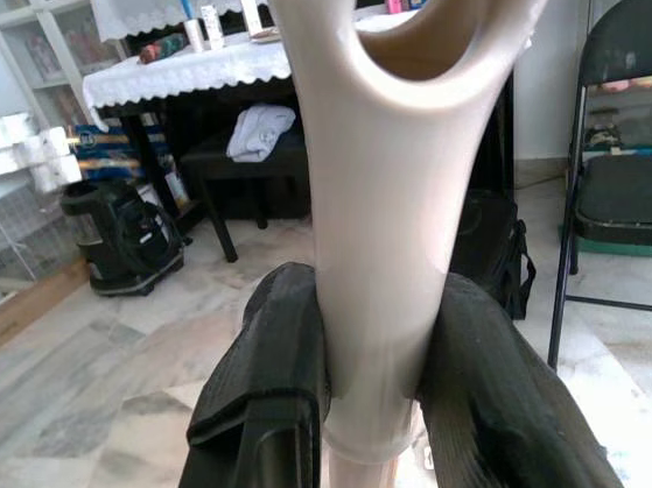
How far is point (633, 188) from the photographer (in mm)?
879

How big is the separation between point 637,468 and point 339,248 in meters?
1.00

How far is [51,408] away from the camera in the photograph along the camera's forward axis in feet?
4.03

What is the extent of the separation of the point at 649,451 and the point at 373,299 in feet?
3.34

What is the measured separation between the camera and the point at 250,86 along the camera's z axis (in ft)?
4.50

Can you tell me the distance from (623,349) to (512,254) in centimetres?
31.5

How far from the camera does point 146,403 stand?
1.17 m

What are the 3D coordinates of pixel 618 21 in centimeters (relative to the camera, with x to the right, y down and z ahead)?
(57.6, -43.9, 91.3)

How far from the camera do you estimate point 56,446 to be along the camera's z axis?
111.2 centimetres

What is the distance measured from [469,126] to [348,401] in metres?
0.05

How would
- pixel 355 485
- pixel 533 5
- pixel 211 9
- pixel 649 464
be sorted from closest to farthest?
pixel 533 5
pixel 355 485
pixel 649 464
pixel 211 9

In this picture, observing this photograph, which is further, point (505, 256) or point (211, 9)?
point (211, 9)

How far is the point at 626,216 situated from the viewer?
2.654ft

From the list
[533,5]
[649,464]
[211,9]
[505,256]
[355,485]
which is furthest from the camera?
[211,9]

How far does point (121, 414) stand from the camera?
1159 mm

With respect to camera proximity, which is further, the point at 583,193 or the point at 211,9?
the point at 211,9

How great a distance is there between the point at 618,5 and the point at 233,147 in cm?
97.1

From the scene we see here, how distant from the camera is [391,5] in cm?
117.6

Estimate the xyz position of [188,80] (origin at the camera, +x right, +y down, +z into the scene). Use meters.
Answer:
(-0.413, -0.490, 1.416)

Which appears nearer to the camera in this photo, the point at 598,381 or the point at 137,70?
the point at 598,381

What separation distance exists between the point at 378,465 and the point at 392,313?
0.174ft

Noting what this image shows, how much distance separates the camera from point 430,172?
6.1 cm

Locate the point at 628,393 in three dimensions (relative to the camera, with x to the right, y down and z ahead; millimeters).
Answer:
(612, 303, 925)
